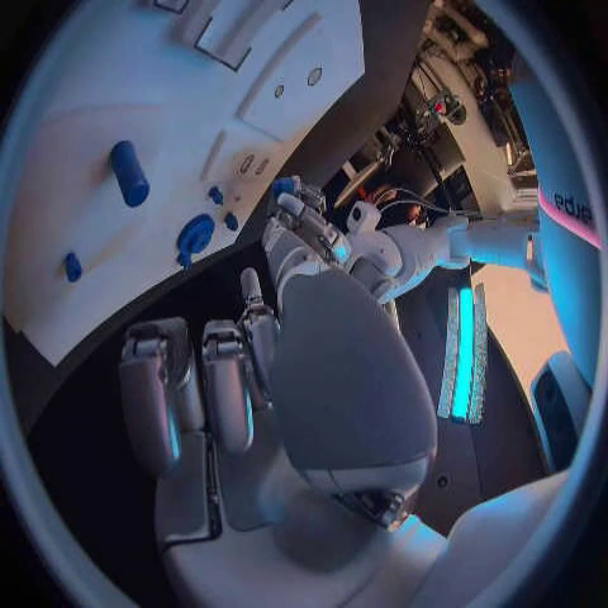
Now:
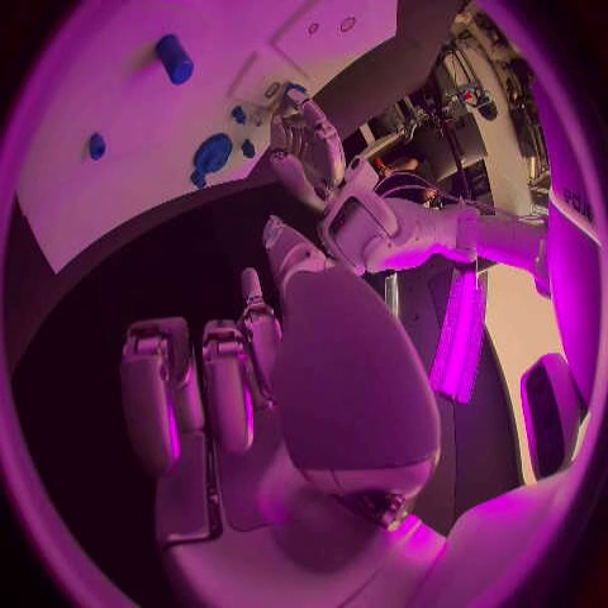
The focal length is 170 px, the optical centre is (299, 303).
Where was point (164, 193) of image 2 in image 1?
[152, 279]
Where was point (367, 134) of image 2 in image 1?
[349, 169]
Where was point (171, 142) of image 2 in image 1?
[151, 236]
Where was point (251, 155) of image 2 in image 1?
[234, 227]
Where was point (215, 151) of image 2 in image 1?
[198, 233]
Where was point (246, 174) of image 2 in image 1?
[233, 240]
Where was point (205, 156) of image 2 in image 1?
[188, 239]
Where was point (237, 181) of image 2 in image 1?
[226, 248]
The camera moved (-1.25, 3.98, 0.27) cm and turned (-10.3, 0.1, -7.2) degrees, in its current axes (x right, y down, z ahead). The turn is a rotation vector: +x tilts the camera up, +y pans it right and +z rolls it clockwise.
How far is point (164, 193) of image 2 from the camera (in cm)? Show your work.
In image 1: (152, 279)
Lens distortion: too large to triangulate
Estimated depth: about 18.4 cm
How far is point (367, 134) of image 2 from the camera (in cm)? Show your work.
In image 1: (349, 169)
Lens distortion: too large to triangulate
Estimated depth: about 116.0 cm
